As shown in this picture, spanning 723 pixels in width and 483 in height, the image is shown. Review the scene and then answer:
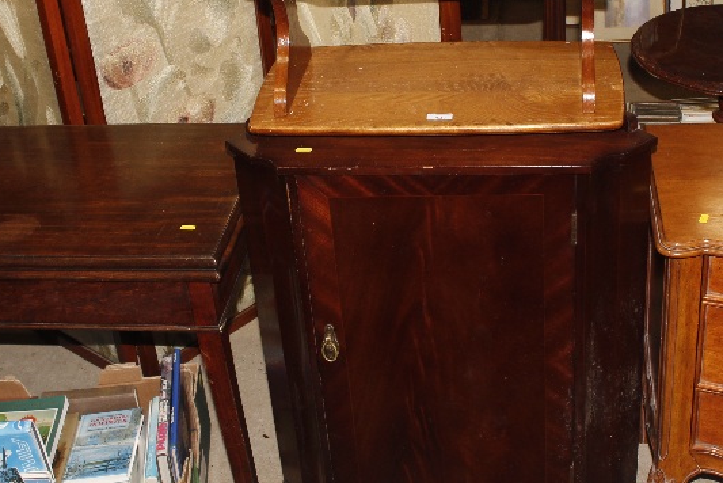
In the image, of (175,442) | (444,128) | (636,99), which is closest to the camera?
(444,128)

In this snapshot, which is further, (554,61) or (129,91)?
(129,91)

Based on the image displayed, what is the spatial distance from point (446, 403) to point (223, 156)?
0.68 metres

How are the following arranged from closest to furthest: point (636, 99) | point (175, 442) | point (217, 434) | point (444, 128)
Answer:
point (444, 128) < point (175, 442) < point (217, 434) < point (636, 99)

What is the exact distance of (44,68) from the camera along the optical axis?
2.80 metres

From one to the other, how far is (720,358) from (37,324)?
1.28 metres

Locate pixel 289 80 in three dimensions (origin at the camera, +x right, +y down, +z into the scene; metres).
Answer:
(-0.13, -0.30, 2.17)

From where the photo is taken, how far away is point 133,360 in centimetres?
312

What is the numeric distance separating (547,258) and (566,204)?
0.38 feet

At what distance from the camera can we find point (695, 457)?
233 cm

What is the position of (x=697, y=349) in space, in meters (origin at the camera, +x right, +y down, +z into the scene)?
(0.63, 0.20, 2.18)

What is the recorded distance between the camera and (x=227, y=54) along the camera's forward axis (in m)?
2.96

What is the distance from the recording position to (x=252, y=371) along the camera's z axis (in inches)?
126

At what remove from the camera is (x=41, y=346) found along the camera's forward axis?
3.37 meters

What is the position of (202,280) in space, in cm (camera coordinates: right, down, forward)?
(-28, 7, 211)

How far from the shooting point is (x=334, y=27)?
3.01 metres

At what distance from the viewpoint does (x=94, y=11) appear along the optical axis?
106 inches

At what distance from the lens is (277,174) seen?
2022mm

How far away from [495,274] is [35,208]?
2.98 feet

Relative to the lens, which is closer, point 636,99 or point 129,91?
point 129,91

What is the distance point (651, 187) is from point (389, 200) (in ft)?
1.74

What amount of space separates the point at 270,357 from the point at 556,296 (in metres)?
0.59
